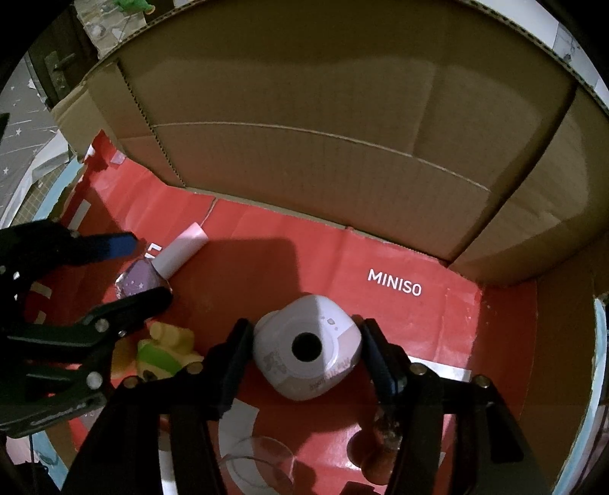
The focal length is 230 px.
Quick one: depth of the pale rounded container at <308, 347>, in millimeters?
about 96mm
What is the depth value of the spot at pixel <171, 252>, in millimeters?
about 132mm
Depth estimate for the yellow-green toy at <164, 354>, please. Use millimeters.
about 86mm
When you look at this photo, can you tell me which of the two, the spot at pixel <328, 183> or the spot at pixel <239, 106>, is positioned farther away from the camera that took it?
the spot at pixel <328, 183>
